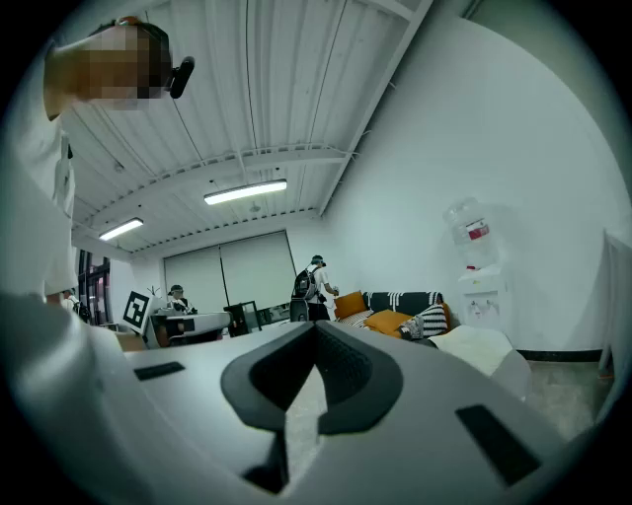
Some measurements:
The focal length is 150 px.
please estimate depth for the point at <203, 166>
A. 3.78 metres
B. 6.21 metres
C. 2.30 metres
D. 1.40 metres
D
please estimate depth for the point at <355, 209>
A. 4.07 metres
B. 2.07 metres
B
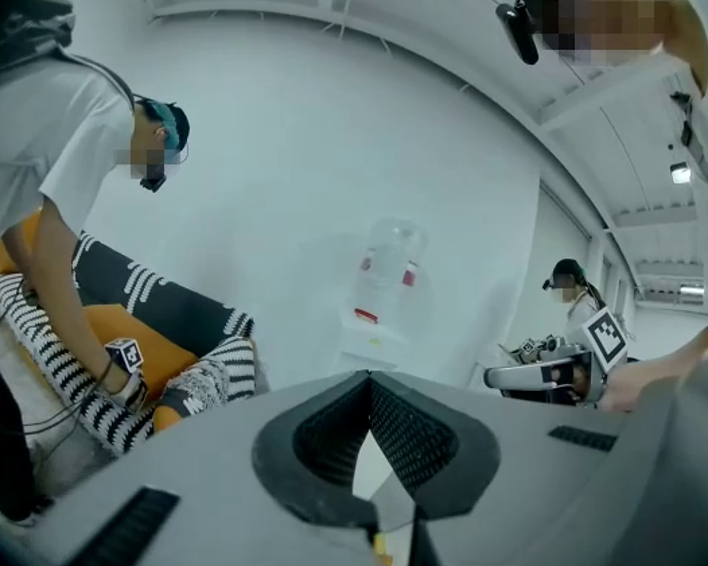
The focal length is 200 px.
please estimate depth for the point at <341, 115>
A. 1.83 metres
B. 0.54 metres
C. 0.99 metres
C
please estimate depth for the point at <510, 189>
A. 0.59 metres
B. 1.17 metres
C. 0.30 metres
B
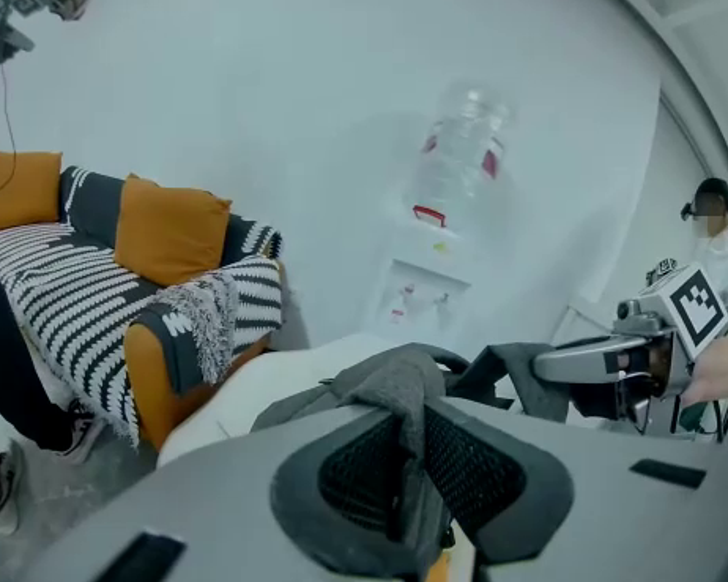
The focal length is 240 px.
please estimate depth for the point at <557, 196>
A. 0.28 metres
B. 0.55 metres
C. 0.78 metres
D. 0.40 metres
C
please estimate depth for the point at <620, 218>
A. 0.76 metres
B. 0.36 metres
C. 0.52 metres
A
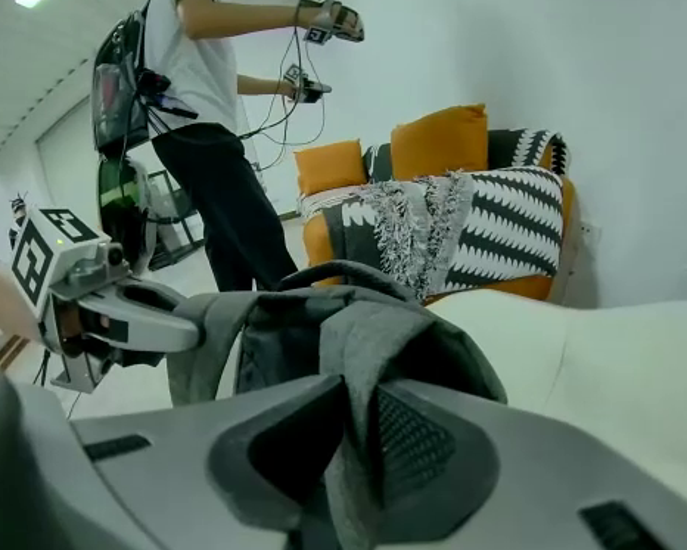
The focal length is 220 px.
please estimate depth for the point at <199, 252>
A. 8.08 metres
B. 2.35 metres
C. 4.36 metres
B
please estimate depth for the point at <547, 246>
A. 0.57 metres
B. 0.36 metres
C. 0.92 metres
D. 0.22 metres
B
